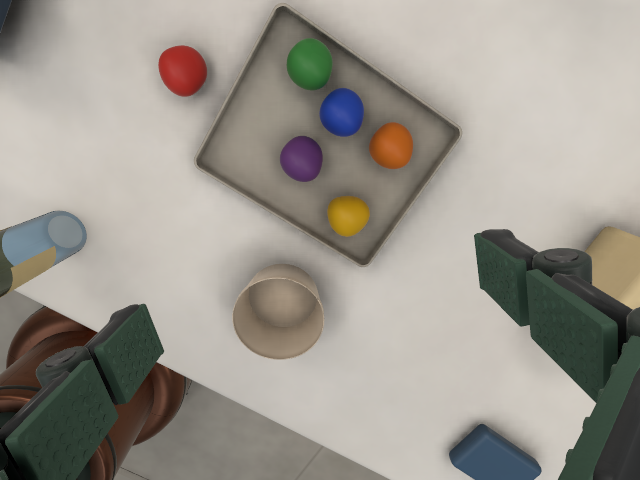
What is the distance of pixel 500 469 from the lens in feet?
1.752

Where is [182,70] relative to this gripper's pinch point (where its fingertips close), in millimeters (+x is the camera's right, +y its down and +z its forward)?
(-123, -179, 199)

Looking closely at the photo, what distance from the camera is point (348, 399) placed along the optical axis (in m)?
0.529

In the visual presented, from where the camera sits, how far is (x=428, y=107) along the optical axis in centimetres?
39.8

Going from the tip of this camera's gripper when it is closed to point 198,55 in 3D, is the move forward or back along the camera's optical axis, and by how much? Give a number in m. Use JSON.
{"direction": "forward", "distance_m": 0.211}

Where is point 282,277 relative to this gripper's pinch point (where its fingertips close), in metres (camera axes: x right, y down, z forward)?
(-0.035, 0.015, 0.244)

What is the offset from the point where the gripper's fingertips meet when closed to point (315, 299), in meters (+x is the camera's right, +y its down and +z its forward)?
(-0.002, 0.048, 0.314)

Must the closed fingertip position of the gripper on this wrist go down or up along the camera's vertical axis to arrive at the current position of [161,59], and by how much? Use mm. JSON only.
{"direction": "up", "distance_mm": 189}

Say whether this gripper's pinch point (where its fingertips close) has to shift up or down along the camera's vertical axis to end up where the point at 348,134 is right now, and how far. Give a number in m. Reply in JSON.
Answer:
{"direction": "up", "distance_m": 0.126}

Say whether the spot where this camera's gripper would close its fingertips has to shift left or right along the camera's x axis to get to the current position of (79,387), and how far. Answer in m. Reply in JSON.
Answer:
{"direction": "left", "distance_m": 0.070}

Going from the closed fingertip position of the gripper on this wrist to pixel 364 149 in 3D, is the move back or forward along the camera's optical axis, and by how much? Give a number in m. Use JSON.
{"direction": "forward", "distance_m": 0.260}

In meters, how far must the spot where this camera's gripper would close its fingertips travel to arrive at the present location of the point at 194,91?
0.298

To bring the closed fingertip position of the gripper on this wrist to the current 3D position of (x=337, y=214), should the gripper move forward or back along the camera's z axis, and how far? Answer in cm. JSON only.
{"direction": "forward", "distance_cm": 23.9}

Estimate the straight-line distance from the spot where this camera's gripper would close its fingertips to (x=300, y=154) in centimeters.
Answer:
24.5

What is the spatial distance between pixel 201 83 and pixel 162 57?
0.039 metres

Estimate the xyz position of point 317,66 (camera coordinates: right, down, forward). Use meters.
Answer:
(-0.002, -0.157, 0.364)

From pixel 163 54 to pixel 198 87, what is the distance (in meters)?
0.040

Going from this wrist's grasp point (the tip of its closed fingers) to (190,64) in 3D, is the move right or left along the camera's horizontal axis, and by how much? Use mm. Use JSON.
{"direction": "left", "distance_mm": 117}

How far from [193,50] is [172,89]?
1.64 inches

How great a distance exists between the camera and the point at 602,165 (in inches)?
17.19
